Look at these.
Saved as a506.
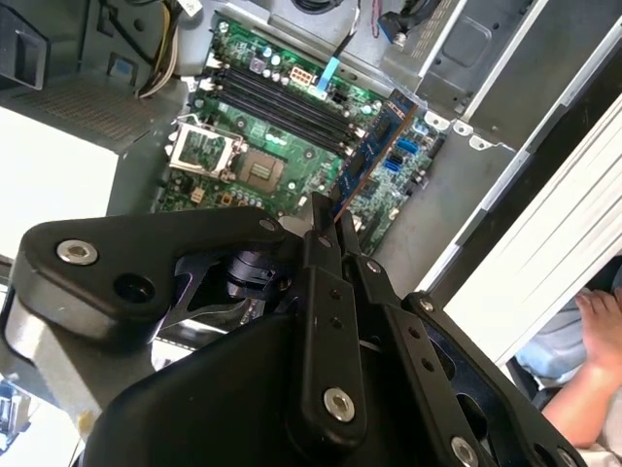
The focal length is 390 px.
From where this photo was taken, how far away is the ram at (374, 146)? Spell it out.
six inches

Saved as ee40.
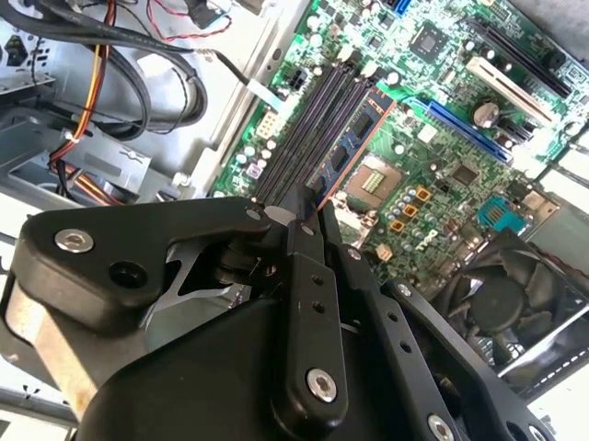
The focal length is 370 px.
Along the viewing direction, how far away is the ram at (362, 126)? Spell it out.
six inches

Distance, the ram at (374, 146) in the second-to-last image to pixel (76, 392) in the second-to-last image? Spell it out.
five inches

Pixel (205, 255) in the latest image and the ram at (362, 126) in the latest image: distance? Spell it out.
three inches

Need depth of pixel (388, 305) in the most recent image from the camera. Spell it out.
four inches

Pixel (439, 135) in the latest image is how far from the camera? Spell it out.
twelve inches

